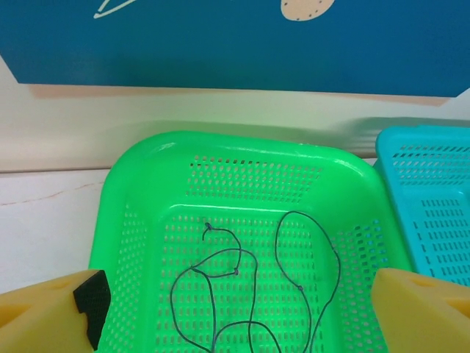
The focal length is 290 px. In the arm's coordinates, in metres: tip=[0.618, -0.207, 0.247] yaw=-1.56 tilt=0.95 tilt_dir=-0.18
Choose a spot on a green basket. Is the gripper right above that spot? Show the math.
Green basket: at (228, 143)
Where the gripper would land: (184, 312)
Offset right in the picture ≈ 0.021 m
Offset up in the picture ≈ 0.134 m
Picture right, in the arm's axes = (cos(yaw), sin(yaw)) = (cos(-1.56), sin(-1.56)) = (0.011, -1.000)
Picture up, in the arm's axes = (-sin(yaw), cos(yaw)) = (1.000, 0.011)
Move = offset right × picture right + offset up × picture up = 0.021 × (0.011, -1.000) + 0.134 × (1.000, 0.011) = (0.134, -0.020) m
Target = tip + move = (0.618, -0.207) + (0.134, -0.020) = (0.752, -0.227) m
Distance to move = √(0.134² + (-0.020)²) = 0.135 m
Lined up (within 0.02 m)? 0.135 ≥ 0.02, so no
